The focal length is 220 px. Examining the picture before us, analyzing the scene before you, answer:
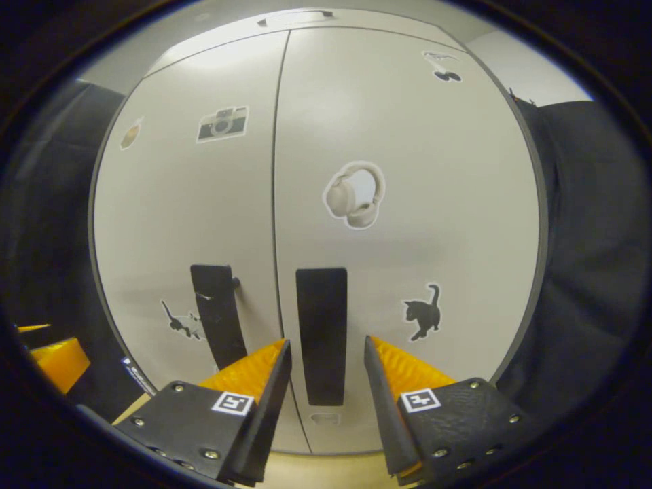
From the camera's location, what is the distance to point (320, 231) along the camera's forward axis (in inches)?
5.44

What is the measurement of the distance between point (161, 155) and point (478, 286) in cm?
29.4

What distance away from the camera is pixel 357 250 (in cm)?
13.9

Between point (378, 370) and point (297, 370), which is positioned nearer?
point (378, 370)

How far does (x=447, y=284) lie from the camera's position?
14.0 centimetres

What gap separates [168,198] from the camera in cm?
13.8

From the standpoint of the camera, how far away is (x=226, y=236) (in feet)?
0.453

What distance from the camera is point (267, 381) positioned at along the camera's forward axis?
3.21 inches

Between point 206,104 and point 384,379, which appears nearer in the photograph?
point 384,379

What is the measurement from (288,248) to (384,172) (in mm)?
85

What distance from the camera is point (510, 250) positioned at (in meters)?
0.136

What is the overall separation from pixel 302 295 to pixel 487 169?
0.182 metres

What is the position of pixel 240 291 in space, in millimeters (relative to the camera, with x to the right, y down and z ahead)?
(-60, 37, 142)

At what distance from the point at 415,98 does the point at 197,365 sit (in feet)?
1.081

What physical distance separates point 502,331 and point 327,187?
0.704 ft

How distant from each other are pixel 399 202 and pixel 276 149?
0.302ft

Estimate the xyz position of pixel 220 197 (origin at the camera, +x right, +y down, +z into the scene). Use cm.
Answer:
(-7.3, -3.7, 13.6)

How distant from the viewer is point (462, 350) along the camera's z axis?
144mm

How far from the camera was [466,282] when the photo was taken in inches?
5.48

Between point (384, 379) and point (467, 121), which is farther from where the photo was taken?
point (467, 121)

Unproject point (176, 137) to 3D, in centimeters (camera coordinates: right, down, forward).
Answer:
(-13.1, -10.7, 13.6)
